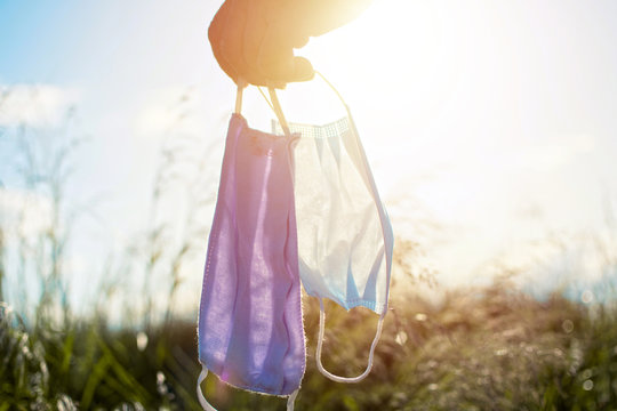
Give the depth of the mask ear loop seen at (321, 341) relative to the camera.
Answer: 77.4 cm.
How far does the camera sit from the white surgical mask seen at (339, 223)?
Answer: 81.0 cm.
